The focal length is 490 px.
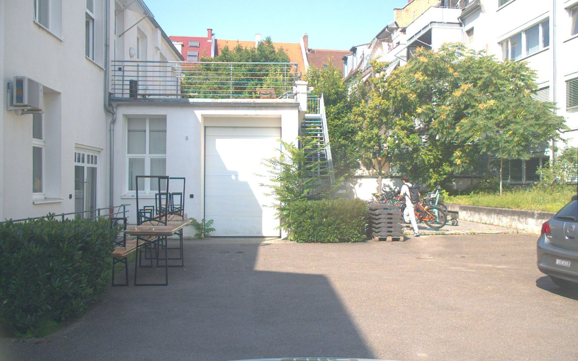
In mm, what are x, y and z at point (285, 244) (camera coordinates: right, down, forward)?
(-211, 1616, 12342)

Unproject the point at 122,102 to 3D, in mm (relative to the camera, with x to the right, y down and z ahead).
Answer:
(-5138, -2131, 14538)

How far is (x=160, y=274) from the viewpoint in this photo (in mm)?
7960

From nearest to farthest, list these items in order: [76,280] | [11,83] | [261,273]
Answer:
1. [76,280]
2. [261,273]
3. [11,83]

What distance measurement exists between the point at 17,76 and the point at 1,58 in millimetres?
761

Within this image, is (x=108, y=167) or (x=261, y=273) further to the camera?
(x=108, y=167)

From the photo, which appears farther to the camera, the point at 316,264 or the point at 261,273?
the point at 316,264

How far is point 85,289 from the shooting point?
17.0 feet

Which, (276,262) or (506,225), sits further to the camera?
(506,225)

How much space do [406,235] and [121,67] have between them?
1088 cm

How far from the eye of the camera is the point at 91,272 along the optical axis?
5316 mm

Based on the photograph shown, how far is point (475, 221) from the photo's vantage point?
18.3 meters

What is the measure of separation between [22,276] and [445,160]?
879 inches

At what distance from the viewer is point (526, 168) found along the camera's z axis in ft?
89.2

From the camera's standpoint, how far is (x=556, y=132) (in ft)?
59.1

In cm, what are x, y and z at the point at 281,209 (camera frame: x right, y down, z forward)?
(-36, 89, 1445)

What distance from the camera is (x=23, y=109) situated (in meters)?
9.11

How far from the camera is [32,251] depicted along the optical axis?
4708 mm

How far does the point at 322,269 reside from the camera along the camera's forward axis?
28.4 ft

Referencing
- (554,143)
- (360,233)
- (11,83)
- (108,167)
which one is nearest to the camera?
(11,83)

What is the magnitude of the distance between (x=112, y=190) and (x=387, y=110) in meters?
12.8

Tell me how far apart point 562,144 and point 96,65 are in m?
19.2

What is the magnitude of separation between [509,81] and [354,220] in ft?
43.7
